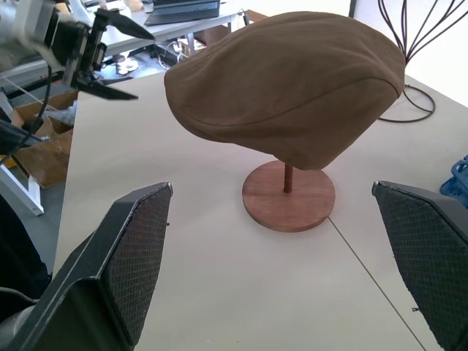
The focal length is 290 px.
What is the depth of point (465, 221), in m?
0.07
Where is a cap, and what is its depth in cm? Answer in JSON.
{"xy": [292, 88], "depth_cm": 25.6}
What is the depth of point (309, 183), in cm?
46.6
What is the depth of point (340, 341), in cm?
30.8
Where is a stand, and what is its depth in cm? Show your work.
Position in the image: (289, 196)
Edge pixels: (243, 187), (332, 208)
Size in the image = √((332 − 243)² + (208 − 187)²) = 91 px
Actual size ≈ 14.0 cm
Depth = focal length × actual size ÷ size in the image = 290 × 14.0 ÷ 91 = 44.6 cm
